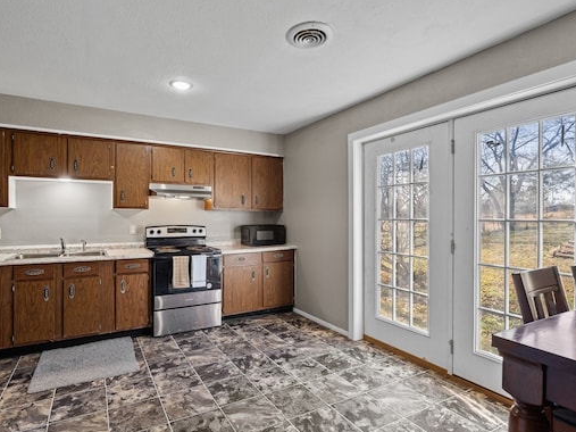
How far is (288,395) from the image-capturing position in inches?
93.5

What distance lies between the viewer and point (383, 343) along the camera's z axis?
10.8ft

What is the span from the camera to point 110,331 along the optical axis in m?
3.29

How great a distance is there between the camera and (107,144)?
3531mm

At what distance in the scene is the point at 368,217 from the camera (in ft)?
11.4

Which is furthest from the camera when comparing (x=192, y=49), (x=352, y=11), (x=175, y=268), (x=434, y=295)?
(x=175, y=268)

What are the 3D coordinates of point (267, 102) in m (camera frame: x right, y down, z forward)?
(-0.22, -1.16, 3.37)

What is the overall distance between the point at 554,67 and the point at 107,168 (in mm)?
3867

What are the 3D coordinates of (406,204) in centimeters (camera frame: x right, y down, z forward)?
(107, -11, 309)

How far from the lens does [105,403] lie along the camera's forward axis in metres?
2.20

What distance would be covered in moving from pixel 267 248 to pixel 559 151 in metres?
2.99

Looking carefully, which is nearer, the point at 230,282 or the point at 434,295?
the point at 434,295

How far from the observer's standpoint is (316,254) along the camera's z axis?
13.4 ft

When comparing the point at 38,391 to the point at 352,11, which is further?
the point at 38,391

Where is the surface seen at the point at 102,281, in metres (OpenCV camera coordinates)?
(-1.90, 0.67, 3.24)

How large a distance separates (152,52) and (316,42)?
1158mm

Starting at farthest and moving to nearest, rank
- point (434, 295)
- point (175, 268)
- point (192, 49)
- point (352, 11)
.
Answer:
point (175, 268) → point (434, 295) → point (192, 49) → point (352, 11)

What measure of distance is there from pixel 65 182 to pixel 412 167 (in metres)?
3.64

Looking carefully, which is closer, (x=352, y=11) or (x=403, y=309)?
(x=352, y=11)

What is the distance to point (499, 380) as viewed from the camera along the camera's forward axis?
7.86 ft

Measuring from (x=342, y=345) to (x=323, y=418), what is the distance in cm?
127

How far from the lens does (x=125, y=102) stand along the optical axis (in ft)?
10.8

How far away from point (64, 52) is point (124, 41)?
515 mm
